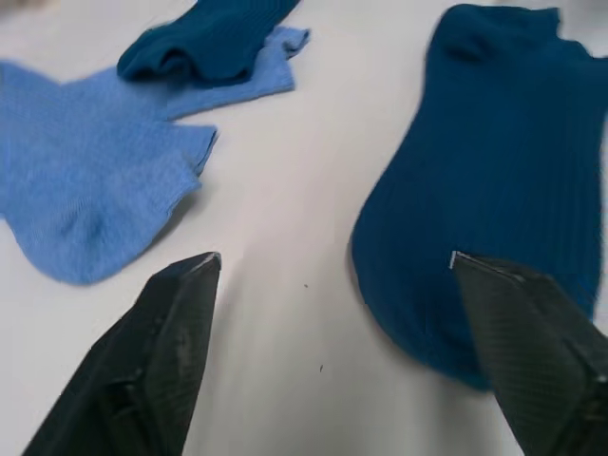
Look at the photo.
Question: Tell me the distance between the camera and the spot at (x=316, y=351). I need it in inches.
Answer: 4.8 inches

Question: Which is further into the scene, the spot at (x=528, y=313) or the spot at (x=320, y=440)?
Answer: The spot at (x=320, y=440)

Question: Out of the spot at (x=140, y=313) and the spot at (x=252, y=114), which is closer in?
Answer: The spot at (x=140, y=313)

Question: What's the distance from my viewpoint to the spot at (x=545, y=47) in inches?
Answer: 7.8 inches

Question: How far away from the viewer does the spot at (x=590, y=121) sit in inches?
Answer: 6.5 inches

